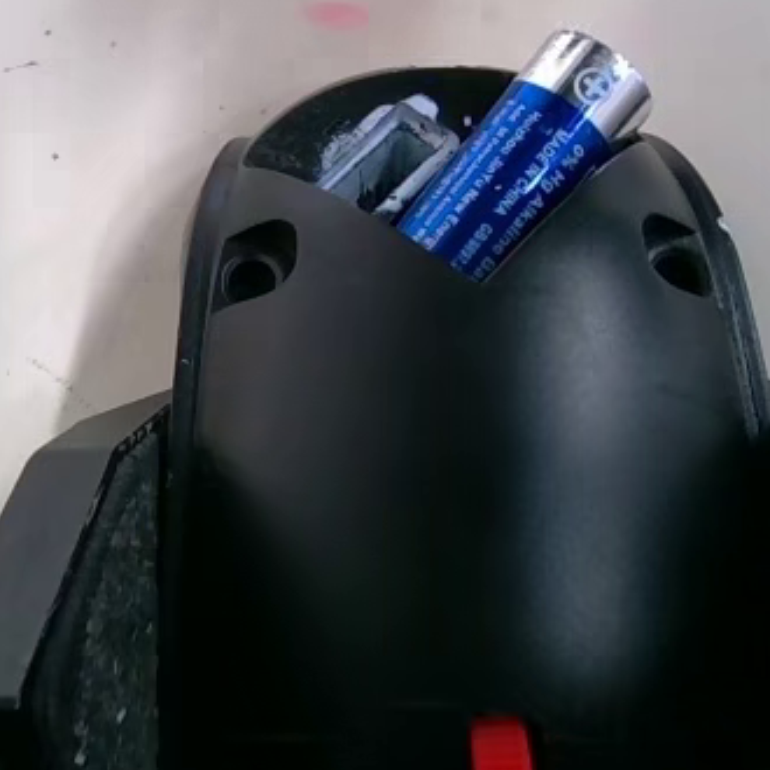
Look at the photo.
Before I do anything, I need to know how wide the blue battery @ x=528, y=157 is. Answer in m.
0.011 m.
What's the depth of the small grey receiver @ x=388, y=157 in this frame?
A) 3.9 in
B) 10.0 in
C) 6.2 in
A)
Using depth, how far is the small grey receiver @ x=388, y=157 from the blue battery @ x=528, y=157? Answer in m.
0.016 m.
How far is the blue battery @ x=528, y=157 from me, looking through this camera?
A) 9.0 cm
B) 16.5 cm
A)
